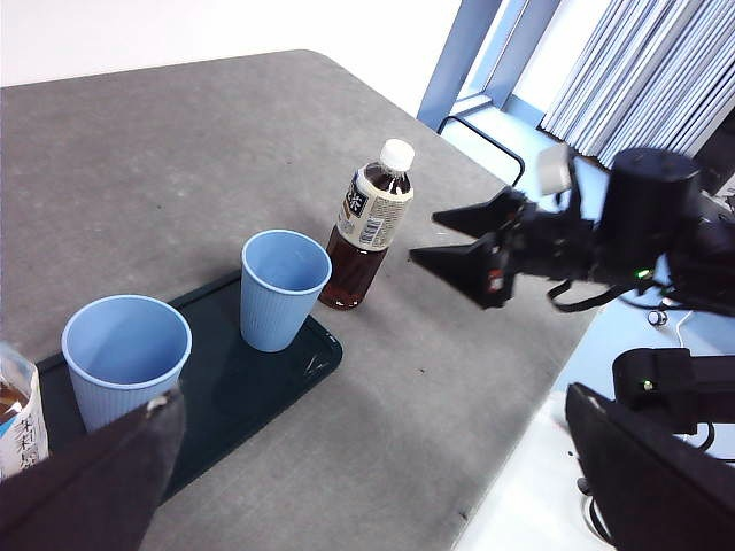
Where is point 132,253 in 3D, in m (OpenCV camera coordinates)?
(-0.270, -0.026, 0.581)

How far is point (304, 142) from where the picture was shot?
87.6 cm

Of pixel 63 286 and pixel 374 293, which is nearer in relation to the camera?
pixel 63 286

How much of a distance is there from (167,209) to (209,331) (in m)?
0.20

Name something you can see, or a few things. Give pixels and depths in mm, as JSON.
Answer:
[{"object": "cups", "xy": [128, 357], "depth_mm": 428}, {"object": "tray", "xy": [316, 357], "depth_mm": 563}, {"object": "dark bottle", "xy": [368, 224], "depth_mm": 542}]

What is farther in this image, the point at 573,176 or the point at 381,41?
the point at 381,41

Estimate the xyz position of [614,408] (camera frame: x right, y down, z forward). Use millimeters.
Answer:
(48, 26, 105)

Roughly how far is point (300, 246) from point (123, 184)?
28.0cm

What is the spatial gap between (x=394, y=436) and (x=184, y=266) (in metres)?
0.30

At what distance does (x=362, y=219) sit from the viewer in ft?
1.77

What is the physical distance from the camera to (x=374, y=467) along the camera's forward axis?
0.50 m

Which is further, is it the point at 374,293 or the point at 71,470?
the point at 374,293

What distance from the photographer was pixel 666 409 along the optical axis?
52.8cm

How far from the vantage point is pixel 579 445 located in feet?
0.37

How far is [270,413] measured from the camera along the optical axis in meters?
0.50

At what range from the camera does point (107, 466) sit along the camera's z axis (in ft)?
0.30

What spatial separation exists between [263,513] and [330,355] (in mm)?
181

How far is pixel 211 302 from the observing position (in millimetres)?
567
